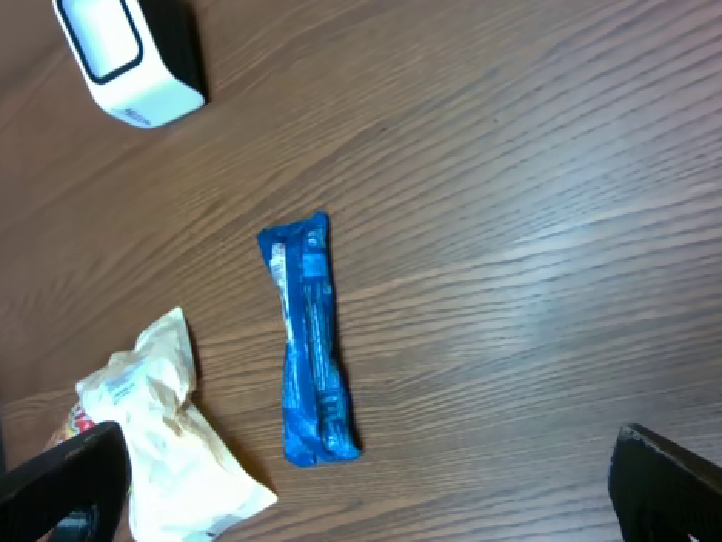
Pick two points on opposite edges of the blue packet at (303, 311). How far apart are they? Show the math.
True size ≈ 19.5 cm
Edges: (291, 224), (324, 462)
Size in the image = √((324 − 291)² + (462 − 224)²) = 240 px
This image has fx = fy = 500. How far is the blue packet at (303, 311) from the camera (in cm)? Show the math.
Depth = focal length × true size / size in the image = 500 × 19.5 / 240 = 40.6 cm
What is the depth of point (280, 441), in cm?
43.6
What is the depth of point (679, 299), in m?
0.300
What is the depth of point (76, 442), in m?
0.082
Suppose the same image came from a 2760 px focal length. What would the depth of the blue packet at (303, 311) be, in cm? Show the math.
Depth = focal length × true size / size in the image = 2760 × 19.5 / 240 = 224.2 cm
